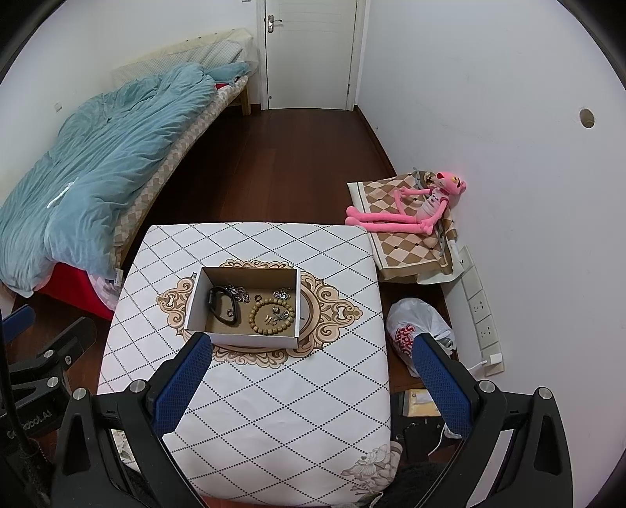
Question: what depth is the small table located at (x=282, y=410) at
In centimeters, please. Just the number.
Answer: 32.9

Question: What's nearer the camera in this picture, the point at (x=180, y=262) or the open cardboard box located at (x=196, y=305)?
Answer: open cardboard box located at (x=196, y=305)

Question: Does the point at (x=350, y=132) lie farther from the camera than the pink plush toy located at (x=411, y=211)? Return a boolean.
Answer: True

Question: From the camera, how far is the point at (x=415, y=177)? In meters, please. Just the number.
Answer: 0.924

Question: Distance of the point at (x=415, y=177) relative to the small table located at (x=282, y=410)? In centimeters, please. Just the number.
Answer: 98.7

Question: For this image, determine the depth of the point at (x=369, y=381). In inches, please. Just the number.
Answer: 14.1

